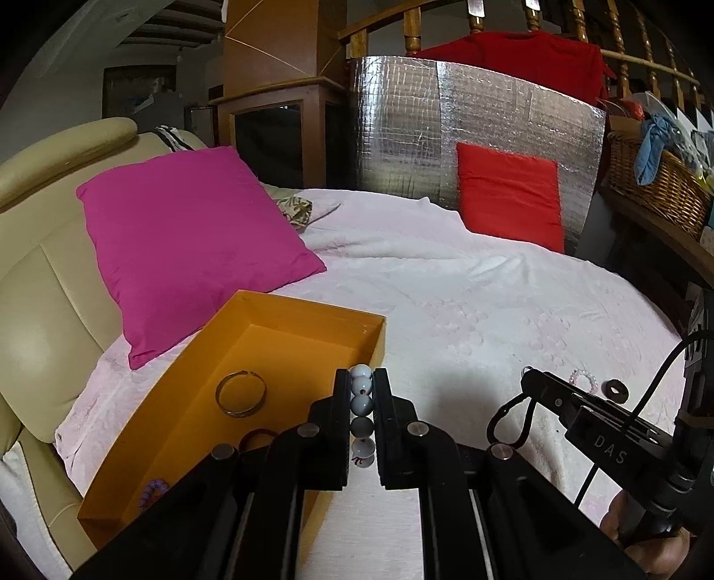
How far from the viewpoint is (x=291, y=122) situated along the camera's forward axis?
0.744 m

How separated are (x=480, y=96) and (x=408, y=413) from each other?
1.087 meters

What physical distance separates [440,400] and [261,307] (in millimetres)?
250

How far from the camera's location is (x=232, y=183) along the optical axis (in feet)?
1.463

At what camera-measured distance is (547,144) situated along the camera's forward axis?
2.332 ft

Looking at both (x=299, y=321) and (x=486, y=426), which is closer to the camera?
(x=486, y=426)

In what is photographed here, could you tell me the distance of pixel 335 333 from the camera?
33.1 cm

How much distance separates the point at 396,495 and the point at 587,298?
0.570 m

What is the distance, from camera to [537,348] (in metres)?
0.342

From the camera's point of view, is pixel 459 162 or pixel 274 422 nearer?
pixel 274 422

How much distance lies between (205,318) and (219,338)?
0.082 metres

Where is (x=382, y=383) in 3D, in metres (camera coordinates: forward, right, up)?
(0.107, 0.011, -0.031)

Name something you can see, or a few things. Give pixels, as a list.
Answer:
- white bead bracelet [361,403]

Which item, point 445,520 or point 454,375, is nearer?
point 445,520

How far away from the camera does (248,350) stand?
1.111 feet

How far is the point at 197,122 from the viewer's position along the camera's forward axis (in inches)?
122.92

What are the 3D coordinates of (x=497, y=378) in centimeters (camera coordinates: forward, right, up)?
(30.6, 17.8, -9.0)

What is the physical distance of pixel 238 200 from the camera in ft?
1.449
